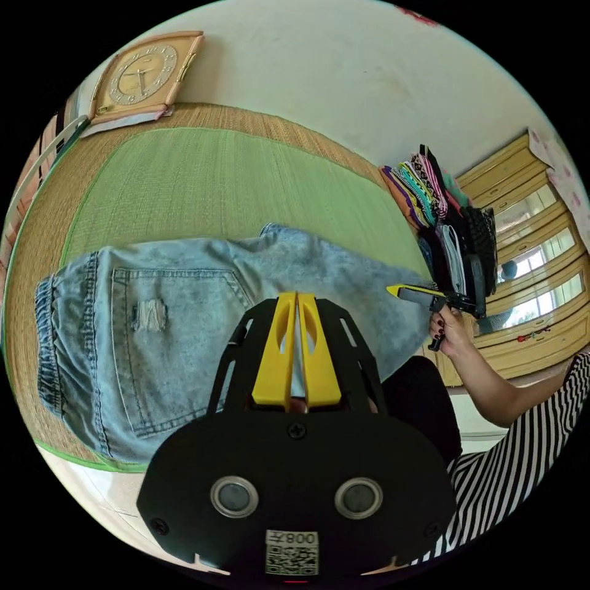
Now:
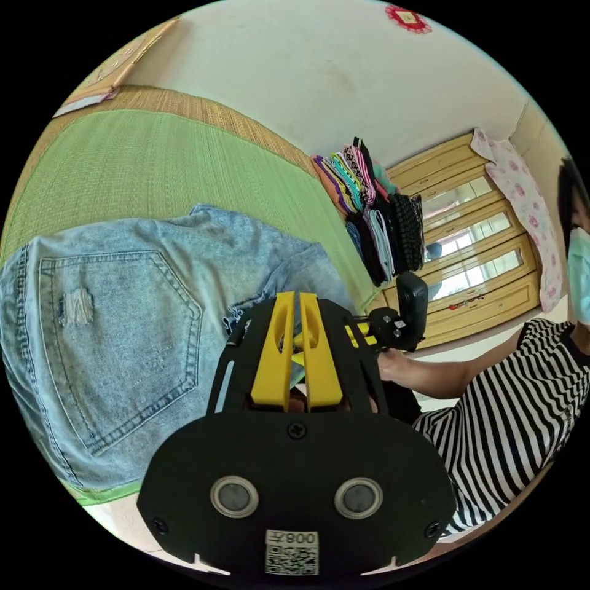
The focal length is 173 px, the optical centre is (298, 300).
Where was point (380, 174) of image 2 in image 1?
[451, 184]
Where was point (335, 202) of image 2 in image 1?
[407, 216]
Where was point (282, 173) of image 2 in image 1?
[351, 187]
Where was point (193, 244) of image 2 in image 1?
[264, 266]
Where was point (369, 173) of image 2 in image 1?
[439, 183]
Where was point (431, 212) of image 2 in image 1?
[504, 225]
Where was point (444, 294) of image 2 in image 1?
[514, 323]
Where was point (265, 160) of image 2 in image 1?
[334, 174]
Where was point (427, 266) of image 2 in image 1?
[500, 289]
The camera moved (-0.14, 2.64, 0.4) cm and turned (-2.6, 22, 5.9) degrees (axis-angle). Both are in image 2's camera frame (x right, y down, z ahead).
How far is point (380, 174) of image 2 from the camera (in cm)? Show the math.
Same point in image 1: (451, 184)
Lens distortion: too large to triangulate
Estimated depth ≈ 100.7 cm
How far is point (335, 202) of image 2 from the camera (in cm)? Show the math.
Same point in image 1: (407, 216)
Lens distortion: too large to triangulate
Estimated depth ≈ 89.5 cm
